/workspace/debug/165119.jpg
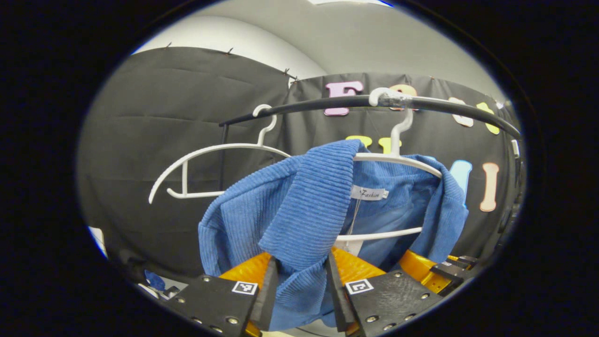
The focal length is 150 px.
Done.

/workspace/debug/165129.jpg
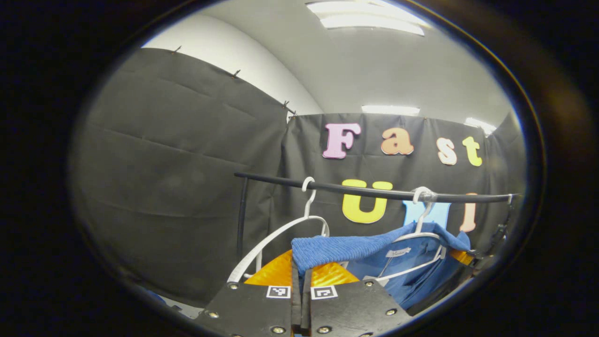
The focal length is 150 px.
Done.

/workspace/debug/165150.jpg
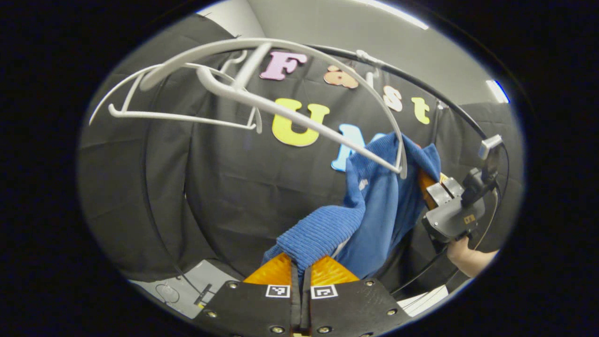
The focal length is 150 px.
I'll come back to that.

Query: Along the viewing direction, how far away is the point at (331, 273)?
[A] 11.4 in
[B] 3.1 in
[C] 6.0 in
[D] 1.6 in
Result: B
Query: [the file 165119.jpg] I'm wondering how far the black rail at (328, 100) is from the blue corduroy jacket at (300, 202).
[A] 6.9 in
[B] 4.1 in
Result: A
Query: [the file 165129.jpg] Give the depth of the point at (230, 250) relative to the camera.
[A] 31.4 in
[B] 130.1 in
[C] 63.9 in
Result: A
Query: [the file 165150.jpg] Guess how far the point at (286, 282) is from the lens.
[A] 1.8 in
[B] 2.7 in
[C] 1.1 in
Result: B
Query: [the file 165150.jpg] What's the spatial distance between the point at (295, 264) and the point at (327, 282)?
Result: 1.3 in
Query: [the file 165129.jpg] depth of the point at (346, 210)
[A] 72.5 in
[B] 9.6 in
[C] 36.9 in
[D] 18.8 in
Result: C
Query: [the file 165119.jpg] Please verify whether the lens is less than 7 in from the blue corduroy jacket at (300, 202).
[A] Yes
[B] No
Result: A
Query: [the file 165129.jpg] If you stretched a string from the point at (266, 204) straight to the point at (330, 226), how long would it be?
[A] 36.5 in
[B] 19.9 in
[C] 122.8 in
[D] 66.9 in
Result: B
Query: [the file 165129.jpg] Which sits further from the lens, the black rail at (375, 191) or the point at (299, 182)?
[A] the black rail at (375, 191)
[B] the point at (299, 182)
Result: B
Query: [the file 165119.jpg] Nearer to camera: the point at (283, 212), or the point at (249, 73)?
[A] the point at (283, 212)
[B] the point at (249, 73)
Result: A
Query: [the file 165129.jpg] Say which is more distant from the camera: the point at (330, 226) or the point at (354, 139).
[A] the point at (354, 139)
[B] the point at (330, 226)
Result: A
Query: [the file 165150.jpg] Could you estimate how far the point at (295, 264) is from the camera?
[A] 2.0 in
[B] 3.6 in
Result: B
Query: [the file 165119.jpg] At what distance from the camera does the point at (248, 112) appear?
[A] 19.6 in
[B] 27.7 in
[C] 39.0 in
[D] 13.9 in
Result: C
